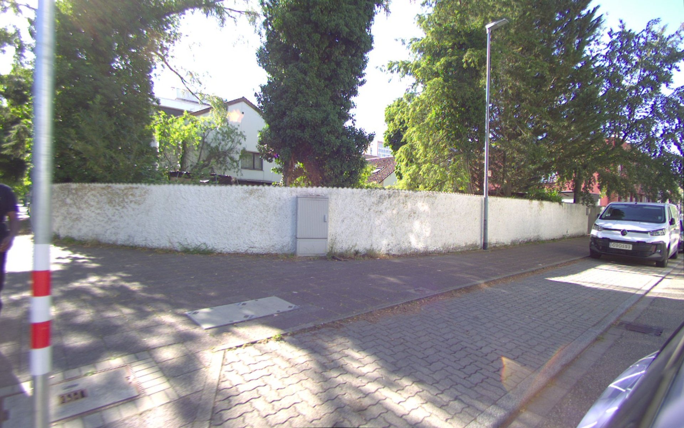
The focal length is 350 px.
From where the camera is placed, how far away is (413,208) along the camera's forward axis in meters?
9.66

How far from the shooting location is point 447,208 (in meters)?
10.4

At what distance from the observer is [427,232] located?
9.92 metres

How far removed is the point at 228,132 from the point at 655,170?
24.3 meters

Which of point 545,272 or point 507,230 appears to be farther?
point 507,230

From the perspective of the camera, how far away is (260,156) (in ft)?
34.0

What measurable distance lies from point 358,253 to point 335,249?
0.58 m

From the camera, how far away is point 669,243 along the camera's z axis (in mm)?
9915

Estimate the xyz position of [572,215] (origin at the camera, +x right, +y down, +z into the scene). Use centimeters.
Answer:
(1194, 29, 1796)

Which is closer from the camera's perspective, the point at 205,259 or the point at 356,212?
the point at 205,259

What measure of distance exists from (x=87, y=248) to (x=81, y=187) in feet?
6.45

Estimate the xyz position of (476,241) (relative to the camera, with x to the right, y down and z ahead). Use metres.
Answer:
(4.54, 0.99, 11.50)

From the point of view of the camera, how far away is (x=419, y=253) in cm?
967

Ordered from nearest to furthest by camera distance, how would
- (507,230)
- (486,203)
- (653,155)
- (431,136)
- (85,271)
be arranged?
1. (85,271)
2. (486,203)
3. (507,230)
4. (431,136)
5. (653,155)

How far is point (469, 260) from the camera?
8892 millimetres

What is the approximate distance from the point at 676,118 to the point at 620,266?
40.2ft

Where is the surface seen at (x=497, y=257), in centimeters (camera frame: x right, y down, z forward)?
(433, 124, 957)

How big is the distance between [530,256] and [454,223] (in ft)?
7.62

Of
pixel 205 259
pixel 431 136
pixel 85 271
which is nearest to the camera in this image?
pixel 85 271

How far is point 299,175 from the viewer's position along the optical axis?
10447 millimetres

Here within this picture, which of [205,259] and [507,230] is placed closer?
[205,259]

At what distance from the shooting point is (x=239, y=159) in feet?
76.1

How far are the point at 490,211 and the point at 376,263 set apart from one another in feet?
20.5
